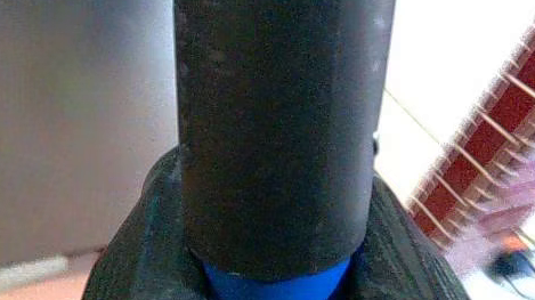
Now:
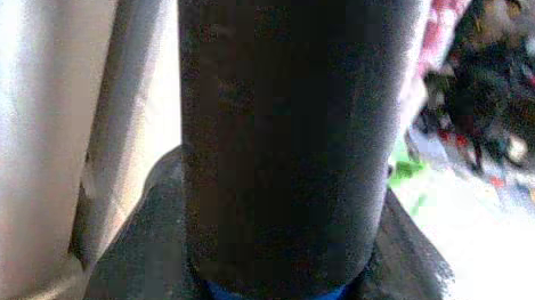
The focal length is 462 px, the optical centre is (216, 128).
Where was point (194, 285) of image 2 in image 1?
on the gripper
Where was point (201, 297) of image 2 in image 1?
on the gripper
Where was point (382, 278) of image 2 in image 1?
on the gripper
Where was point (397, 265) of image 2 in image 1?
on the gripper
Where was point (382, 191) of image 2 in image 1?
on the gripper
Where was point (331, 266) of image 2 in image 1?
on the gripper
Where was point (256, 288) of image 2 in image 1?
on the gripper
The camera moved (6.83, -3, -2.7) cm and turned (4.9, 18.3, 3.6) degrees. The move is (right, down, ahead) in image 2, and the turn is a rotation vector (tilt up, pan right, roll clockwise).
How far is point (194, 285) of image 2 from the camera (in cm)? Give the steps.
Same point in image 1: it moves with the camera, so can't triangulate
Depth: about 6.0 cm
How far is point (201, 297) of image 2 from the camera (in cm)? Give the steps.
Same point in image 1: it moves with the camera, so can't triangulate
Depth: about 6.0 cm
